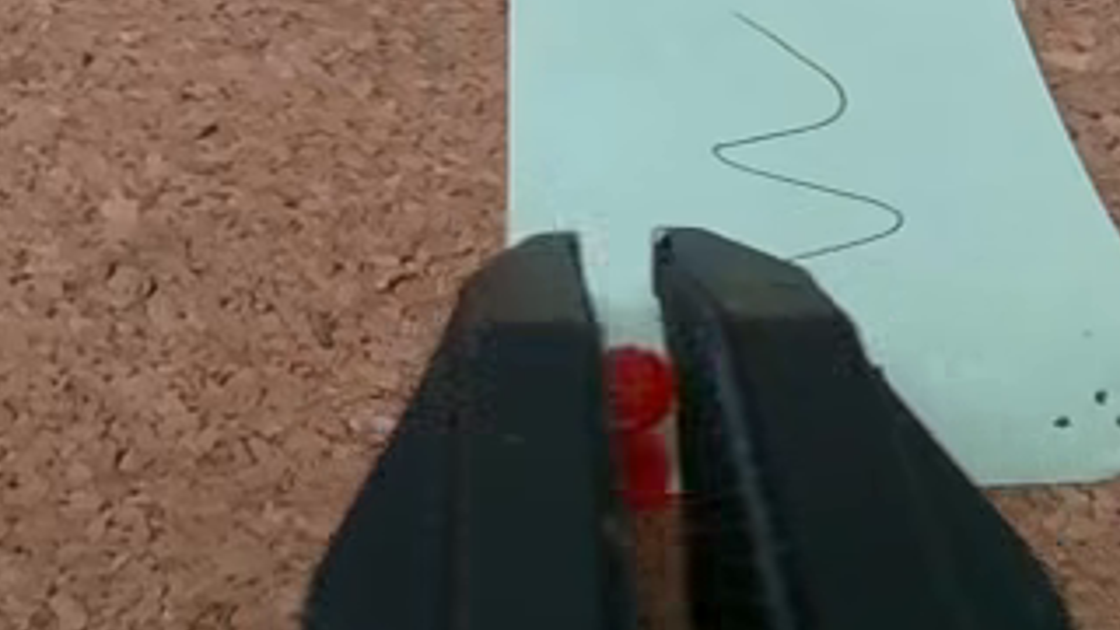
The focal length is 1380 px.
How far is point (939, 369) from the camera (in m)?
0.11
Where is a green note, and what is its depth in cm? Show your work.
Pixel: (820, 155)
Edge pixels: (505, 176), (1086, 176)
Apparent size = 1086 - 505 = 581 px
True size ≈ 5.3 cm
Depth = focal length * true size / apparent size = 1380 * 5.3 / 581 = 12.6 cm
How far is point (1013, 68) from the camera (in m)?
0.14
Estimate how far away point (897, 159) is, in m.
0.13
